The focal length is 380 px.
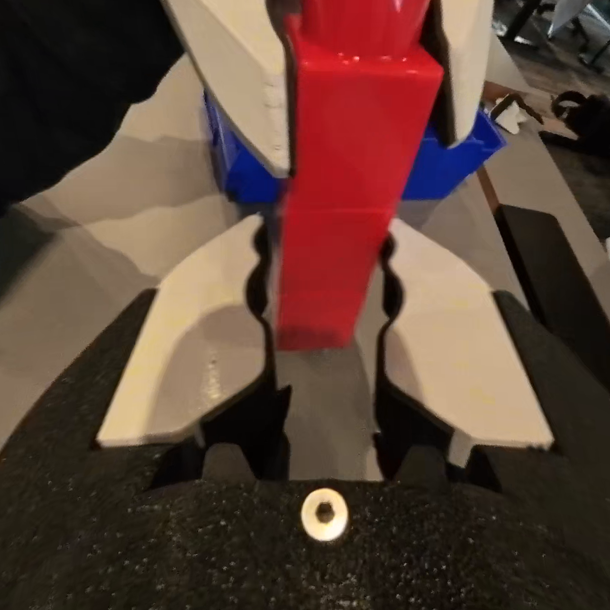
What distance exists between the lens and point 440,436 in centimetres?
6.6

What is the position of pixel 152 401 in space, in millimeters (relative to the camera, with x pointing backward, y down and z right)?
(-71, 16, -26)

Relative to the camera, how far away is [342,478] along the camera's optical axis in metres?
0.292

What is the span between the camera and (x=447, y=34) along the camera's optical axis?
0.075 metres

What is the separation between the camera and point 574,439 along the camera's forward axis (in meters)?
0.062

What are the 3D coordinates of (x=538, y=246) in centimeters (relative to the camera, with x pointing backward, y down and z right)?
(-47.6, -7.8, 30.5)

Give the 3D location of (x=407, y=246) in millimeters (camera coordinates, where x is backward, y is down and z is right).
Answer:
(-106, -17, 29)

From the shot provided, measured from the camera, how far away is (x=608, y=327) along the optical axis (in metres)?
0.437

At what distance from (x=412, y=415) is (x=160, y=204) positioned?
343mm

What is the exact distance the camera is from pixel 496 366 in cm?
7.4

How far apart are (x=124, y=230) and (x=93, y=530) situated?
32.2 centimetres

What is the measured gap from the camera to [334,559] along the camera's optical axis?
49 millimetres

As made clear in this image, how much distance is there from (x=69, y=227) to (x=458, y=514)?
1.171 feet

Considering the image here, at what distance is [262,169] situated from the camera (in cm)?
33.4

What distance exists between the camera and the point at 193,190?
372 mm

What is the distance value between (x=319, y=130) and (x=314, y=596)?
3.07 inches
